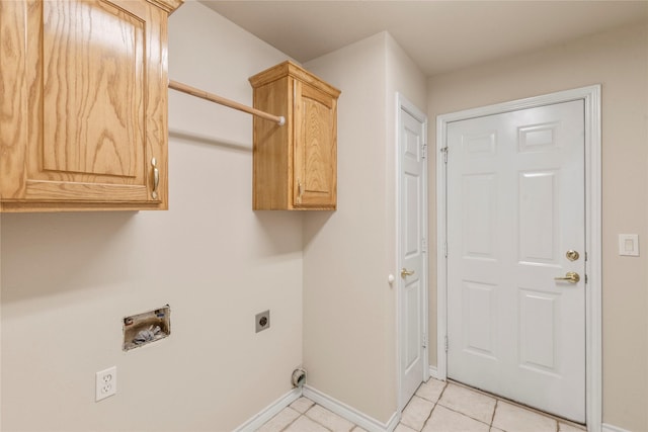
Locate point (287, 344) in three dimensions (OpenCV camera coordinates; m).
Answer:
(-0.26, 0.89, 2.12)

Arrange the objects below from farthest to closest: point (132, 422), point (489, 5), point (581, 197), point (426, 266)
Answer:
point (426, 266), point (581, 197), point (489, 5), point (132, 422)

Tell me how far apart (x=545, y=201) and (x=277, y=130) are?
1.80 m

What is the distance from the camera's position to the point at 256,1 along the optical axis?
1.59m

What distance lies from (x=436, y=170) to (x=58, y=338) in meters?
2.42

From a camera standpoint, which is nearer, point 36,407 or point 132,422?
point 36,407

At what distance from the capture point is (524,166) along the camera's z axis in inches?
82.0

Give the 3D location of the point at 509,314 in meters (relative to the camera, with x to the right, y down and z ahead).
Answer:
(1.32, 0.70, 2.17)

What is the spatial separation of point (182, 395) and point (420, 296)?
1697 millimetres

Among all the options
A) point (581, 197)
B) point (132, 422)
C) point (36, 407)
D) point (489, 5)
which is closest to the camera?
point (36, 407)

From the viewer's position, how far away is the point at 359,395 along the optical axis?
1.95 metres

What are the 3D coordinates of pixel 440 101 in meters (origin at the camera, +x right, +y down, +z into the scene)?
(0.92, -0.90, 2.41)

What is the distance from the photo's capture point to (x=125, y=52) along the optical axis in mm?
1031

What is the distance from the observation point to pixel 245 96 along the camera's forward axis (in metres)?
1.86

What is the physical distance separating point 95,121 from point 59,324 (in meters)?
0.78

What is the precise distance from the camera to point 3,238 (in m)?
1.03

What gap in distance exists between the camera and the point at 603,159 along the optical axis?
1830mm

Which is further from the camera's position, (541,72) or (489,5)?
(541,72)

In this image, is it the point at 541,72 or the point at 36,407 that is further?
the point at 541,72

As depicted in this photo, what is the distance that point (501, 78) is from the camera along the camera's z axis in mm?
2164

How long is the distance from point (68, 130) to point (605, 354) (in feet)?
9.34

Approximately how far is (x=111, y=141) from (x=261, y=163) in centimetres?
89

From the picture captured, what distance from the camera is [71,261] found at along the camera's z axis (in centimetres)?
117
